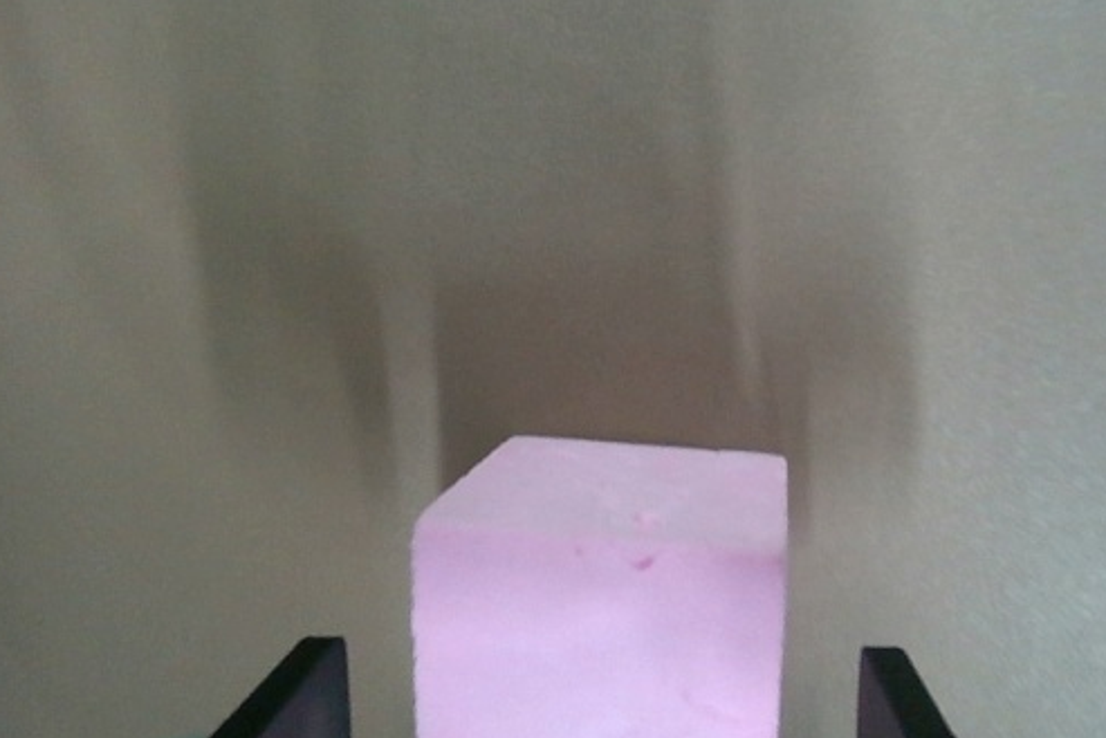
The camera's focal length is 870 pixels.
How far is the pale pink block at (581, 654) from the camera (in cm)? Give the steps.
True size ~ 6.2 cm
Edges: (415, 646), (780, 665)
Size in the image = sqrt((780 - 415)**2 + (665 - 646)**2) = 365 px
Distance = focal length * true size / size in the image = 870 * 6.2 / 365 = 14.8 cm
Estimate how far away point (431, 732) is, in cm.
15.0
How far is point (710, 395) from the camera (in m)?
0.193
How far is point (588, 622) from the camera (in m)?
0.143
